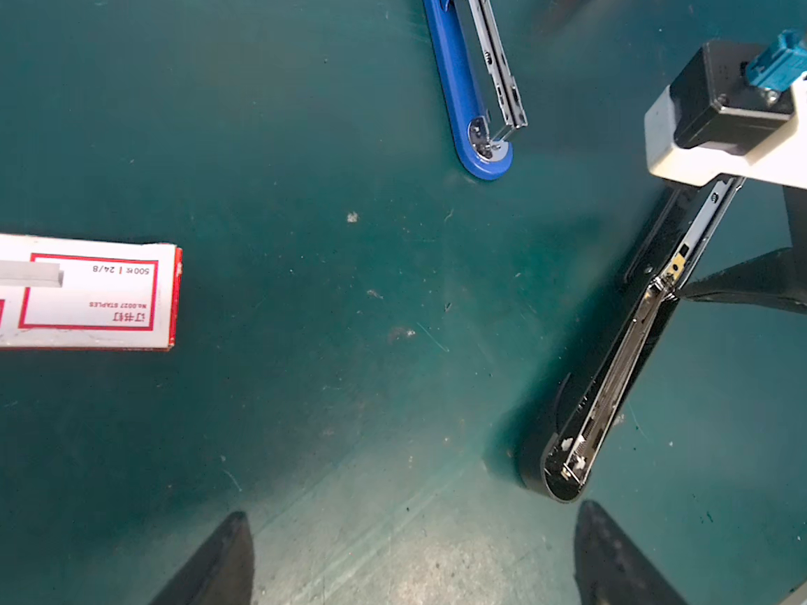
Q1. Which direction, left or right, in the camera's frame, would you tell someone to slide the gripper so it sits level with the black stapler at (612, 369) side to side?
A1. right

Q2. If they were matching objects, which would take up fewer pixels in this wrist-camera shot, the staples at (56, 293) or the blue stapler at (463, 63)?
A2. the blue stapler

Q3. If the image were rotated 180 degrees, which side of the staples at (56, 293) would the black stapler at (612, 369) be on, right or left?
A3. left

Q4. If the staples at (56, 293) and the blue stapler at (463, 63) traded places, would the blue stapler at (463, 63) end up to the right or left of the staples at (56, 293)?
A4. left

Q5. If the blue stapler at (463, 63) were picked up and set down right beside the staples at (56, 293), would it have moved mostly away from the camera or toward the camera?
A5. toward the camera

